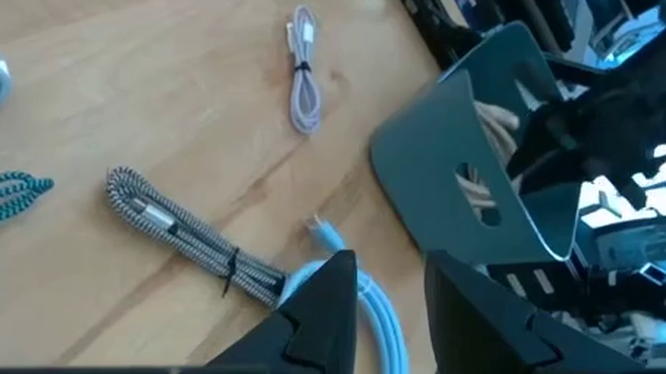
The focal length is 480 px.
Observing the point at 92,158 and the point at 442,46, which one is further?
the point at 442,46

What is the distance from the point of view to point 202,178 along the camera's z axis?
0.306 metres

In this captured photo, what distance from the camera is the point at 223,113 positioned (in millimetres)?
335

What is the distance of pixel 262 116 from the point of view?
36.1 centimetres

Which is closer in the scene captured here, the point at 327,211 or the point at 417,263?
the point at 327,211

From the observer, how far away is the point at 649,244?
2.643m

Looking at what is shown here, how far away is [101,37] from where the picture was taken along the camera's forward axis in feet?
0.935

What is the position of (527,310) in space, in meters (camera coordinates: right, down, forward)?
(0.031, 0.019, 0.074)

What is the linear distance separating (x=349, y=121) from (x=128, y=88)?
0.205 meters

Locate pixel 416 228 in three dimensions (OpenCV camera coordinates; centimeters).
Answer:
(7.7, 3.8, 43.7)

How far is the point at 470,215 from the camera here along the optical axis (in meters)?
0.395

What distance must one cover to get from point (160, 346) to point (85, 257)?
61 millimetres

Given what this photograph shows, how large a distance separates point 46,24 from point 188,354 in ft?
0.652

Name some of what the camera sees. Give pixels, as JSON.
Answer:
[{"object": "black-and-white braided cable", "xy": [186, 231]}]

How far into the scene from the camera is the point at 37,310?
22.0 cm

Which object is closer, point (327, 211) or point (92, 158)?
point (92, 158)

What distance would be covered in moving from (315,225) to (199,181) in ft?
0.289

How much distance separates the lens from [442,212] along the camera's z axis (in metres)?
0.410
